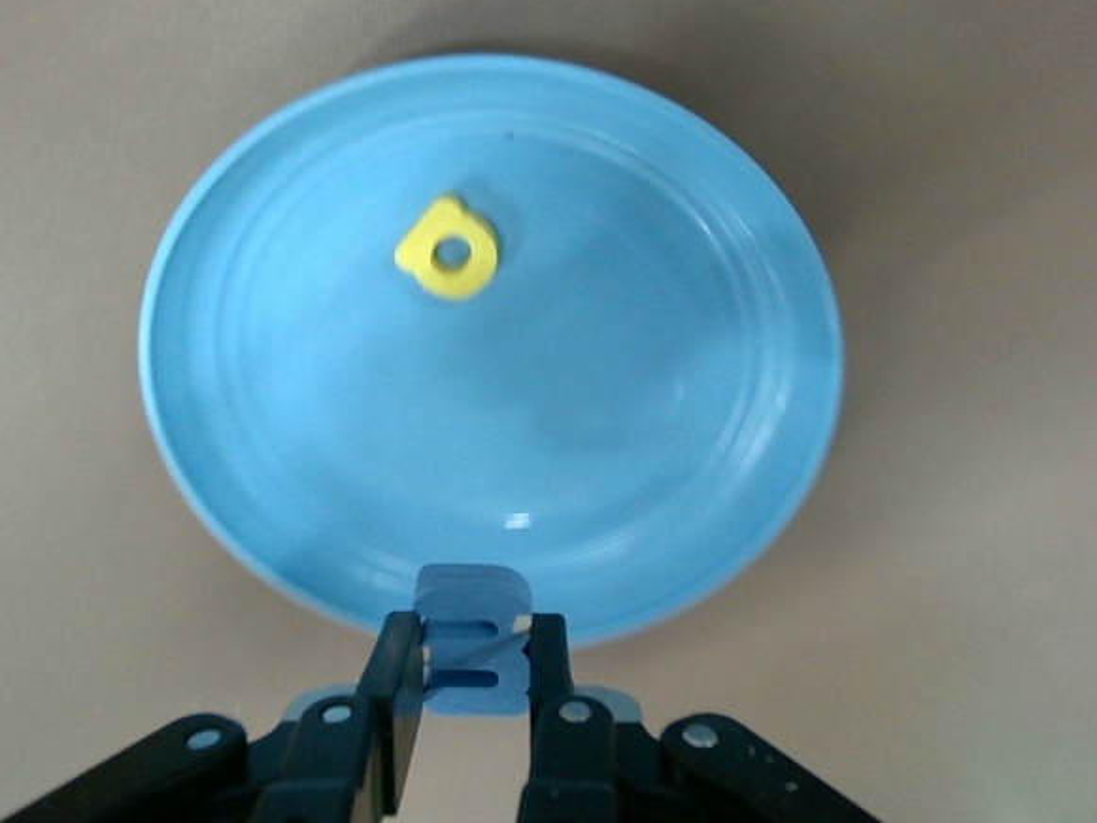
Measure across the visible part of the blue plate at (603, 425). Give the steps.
Real size ≈ 18.8 cm
Edges: (142, 323), (842, 367)
Size in the image = √((842 − 142)² + (367 − 323)²) = 701 px
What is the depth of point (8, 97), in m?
0.188
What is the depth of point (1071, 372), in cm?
23.1
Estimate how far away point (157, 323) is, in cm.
19.3
